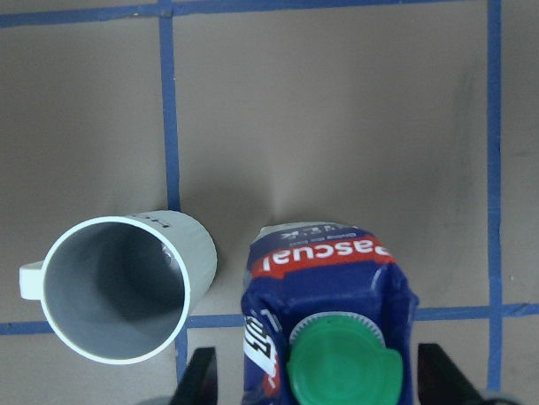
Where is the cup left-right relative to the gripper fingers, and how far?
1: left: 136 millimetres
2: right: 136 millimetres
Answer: 1: left: 136 millimetres
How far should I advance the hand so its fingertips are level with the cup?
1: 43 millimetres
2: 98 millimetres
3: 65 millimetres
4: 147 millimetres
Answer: 4: 147 millimetres
